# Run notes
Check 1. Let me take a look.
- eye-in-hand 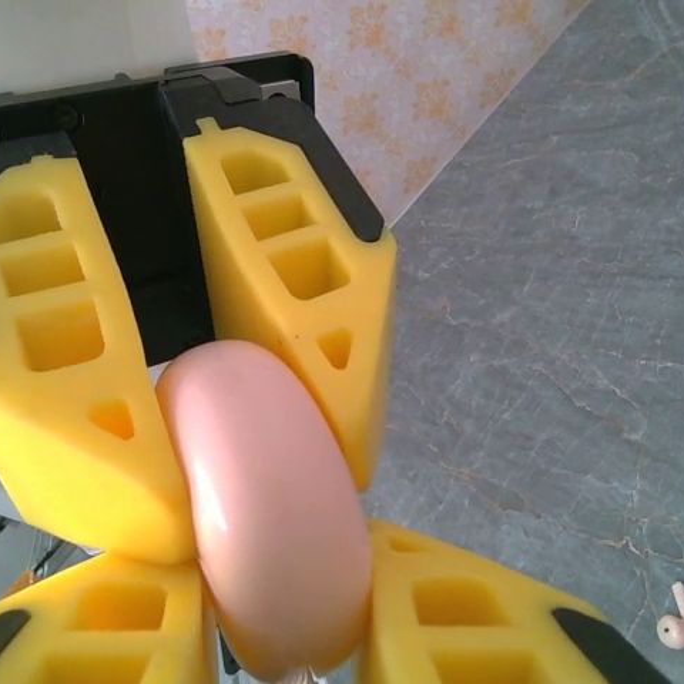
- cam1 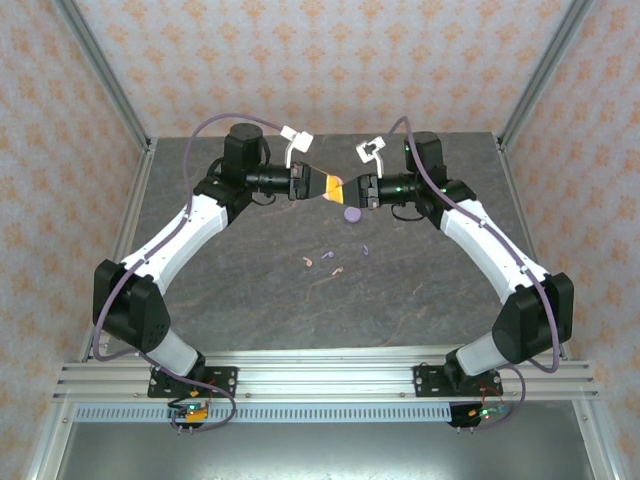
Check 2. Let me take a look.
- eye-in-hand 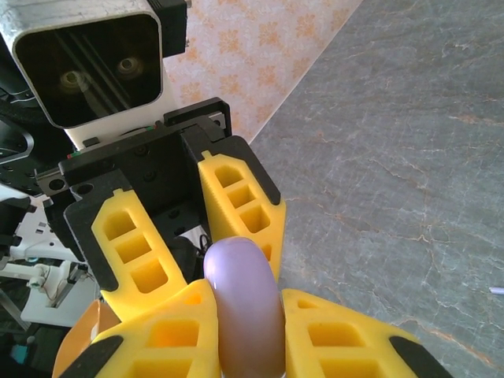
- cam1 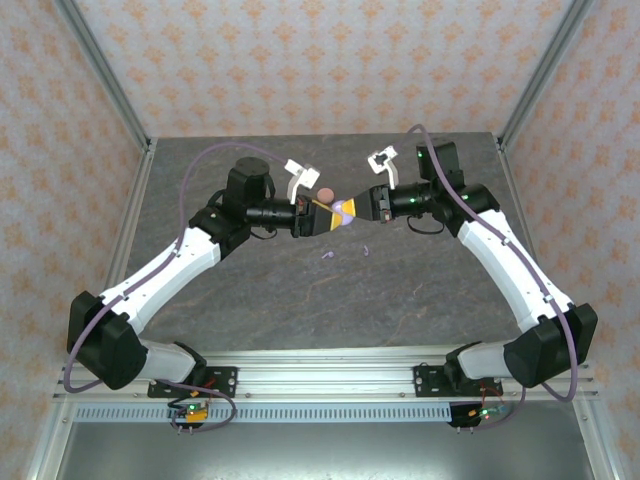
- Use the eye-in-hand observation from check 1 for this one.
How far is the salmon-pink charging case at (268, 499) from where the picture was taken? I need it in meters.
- Around 0.063 m
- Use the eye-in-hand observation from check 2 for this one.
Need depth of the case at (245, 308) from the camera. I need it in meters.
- Around 0.079 m
